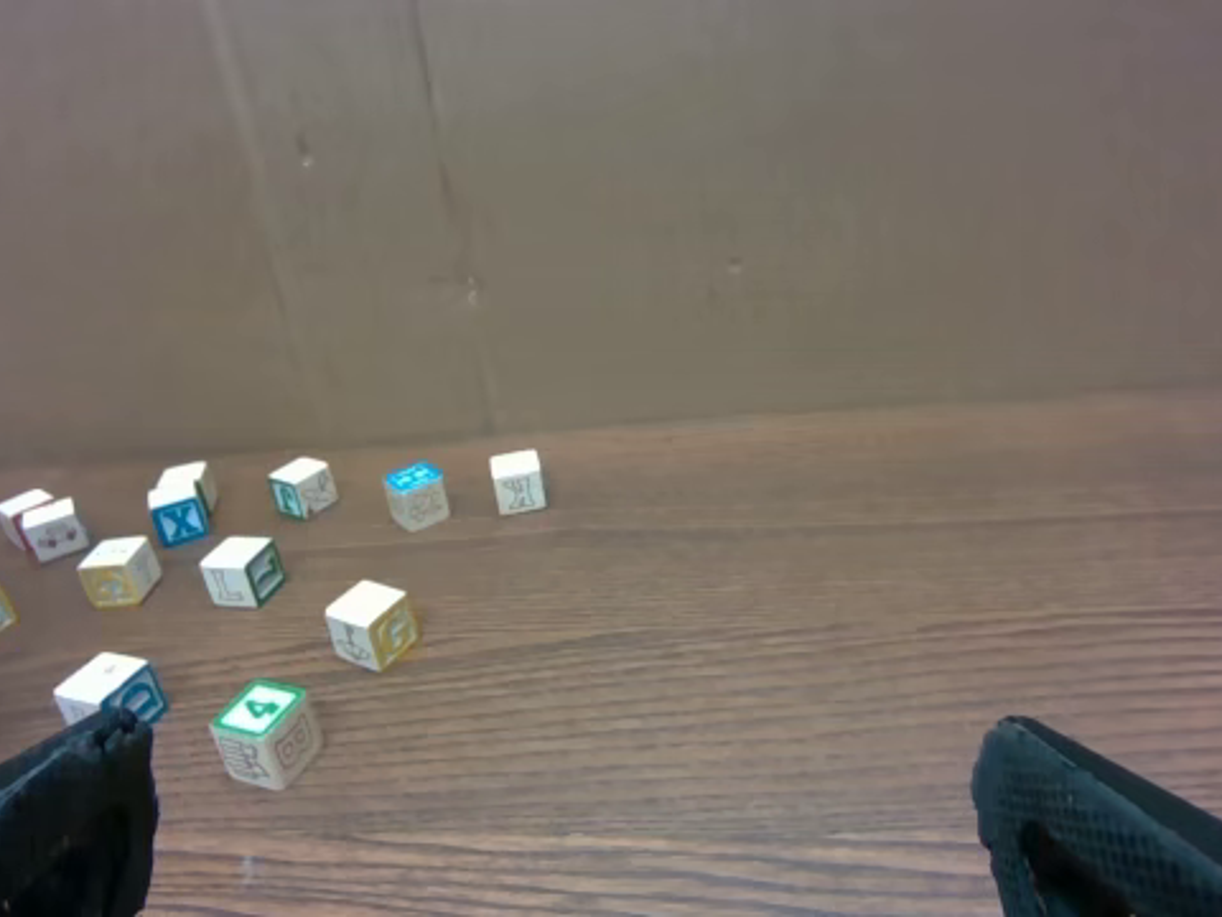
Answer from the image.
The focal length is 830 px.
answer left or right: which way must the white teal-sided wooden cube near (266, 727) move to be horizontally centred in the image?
Right.

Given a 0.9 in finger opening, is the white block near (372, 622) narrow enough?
No.

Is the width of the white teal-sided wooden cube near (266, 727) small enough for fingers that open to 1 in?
No.

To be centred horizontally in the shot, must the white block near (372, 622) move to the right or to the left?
Right.

